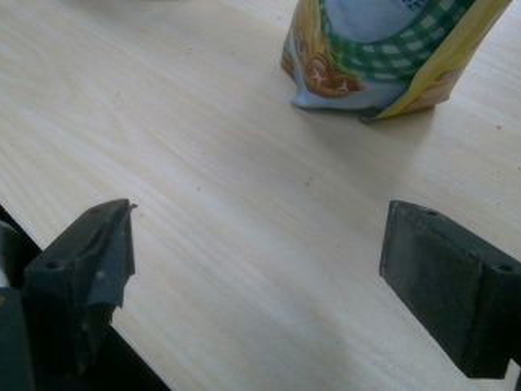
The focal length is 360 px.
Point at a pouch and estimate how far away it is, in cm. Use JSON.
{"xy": [385, 56], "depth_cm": 13.2}
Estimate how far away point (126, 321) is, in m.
0.130
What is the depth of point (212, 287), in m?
0.136
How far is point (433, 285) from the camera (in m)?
0.080
